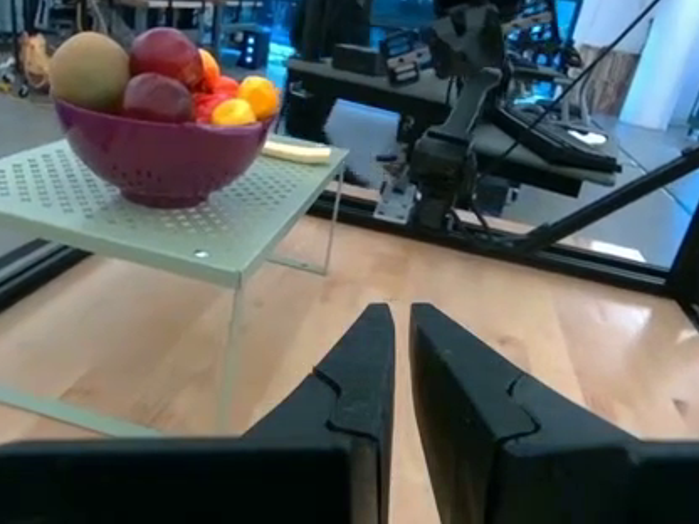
Does a 8.9 cm opening suffice to grasp the olive-brown kiwi at (88, 69) across its width? Return a boolean.
Answer:
true
Give the depth of the dark red bowl at (163, 155) relative to the camera. (in centimeters)
Answer:
33.1 cm from the camera.
